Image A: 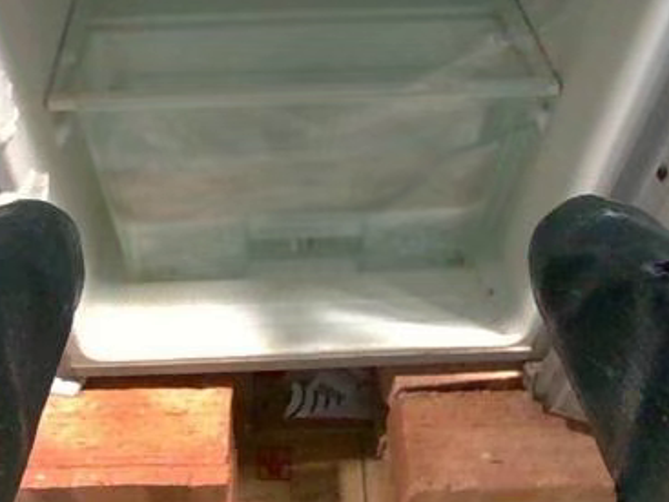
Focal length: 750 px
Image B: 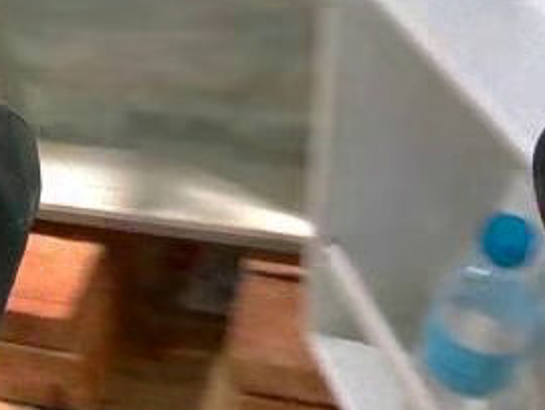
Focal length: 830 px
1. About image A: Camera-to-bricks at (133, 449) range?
651 millimeters.
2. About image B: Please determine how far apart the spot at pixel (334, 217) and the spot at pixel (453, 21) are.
185 millimeters.
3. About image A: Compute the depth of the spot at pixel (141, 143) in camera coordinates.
562 millimeters.
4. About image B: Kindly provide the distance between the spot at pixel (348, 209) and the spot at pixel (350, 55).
124 millimeters.
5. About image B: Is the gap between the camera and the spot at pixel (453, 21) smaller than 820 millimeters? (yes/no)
Yes.
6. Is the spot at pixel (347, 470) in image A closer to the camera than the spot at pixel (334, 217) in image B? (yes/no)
No.
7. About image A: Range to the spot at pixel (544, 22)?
571 millimeters.
